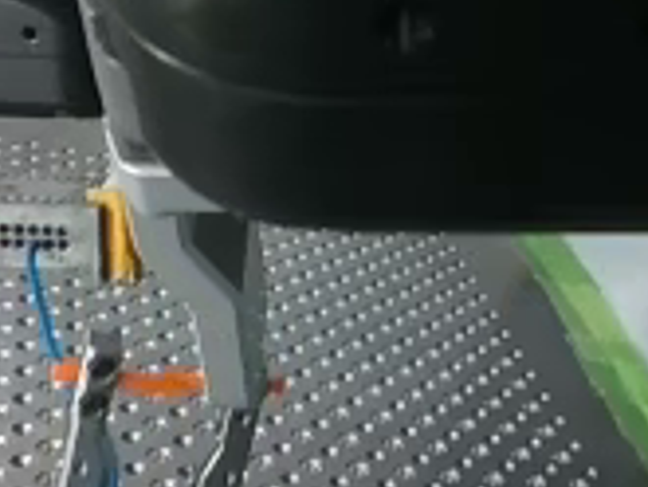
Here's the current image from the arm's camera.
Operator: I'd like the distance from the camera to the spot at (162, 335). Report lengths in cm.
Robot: About 53.5 cm from the camera.
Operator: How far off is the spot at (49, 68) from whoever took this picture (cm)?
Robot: Somewhere near 33.4 cm.
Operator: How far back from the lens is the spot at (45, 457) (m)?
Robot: Around 0.436 m.
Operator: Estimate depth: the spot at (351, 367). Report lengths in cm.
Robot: About 54.7 cm.
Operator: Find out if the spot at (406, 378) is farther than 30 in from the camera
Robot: No
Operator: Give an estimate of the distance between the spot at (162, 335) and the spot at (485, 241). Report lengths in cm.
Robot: The distance is about 26.1 cm.
